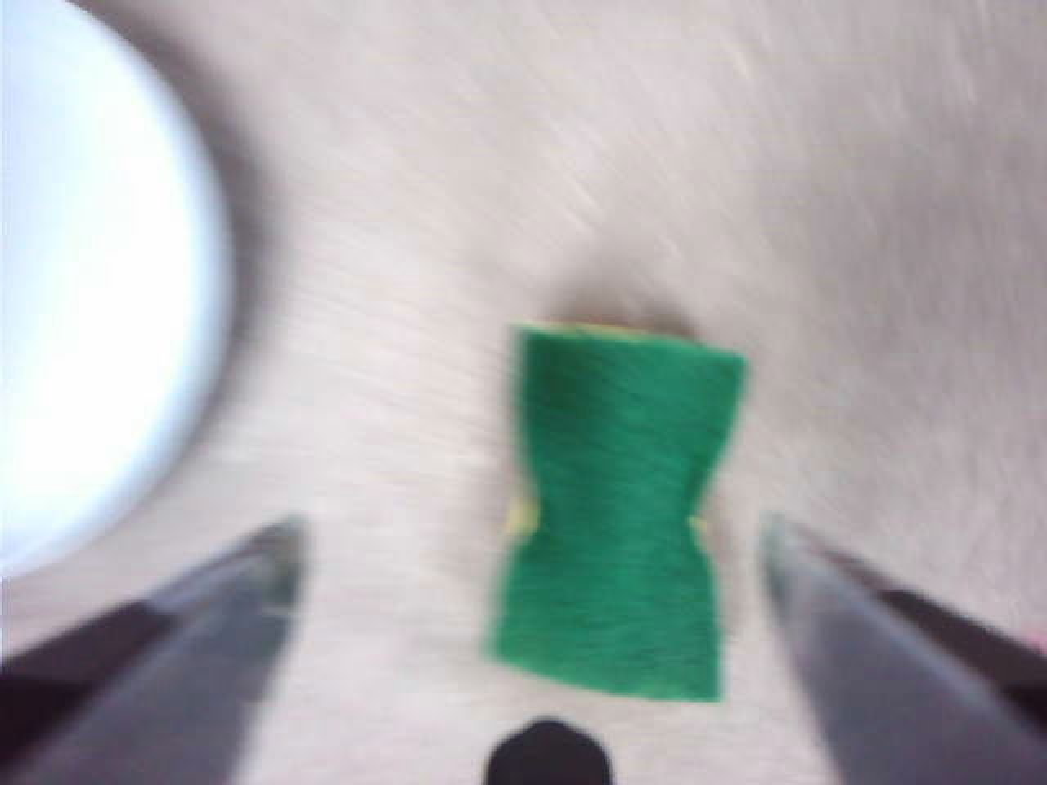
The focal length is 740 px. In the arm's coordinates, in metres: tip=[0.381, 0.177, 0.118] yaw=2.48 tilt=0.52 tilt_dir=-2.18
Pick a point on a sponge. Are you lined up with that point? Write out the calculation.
Sponge: at (627, 412)
Where the gripper would land: (540, 522)
Gap right in the image ≈ 0.023 m
Gap up in the image ≈ 0.031 m
Image right, in the arm's axes = (cos(yaw), sin(yaw)) = (cos(2.48), sin(2.48)) = (-0.789, 0.614)
Image up, in the arm's axes = (-sin(yaw), cos(yaw)) = (-0.614, -0.789)
Move = gap right × image right + gap up × image up = 0.023 × (-0.789, 0.614) + 0.031 × (-0.614, -0.789) = (-0.037, -0.010) m
Goal = tip + move = (0.381, 0.177) + (-0.037, -0.010) = (0.344, 0.167) m
Length of the move = √((-0.037)² + (-0.010)²) = 0.038 m
Lined up (within 0.02 m)? 0.038 ≥ 0.02, so no
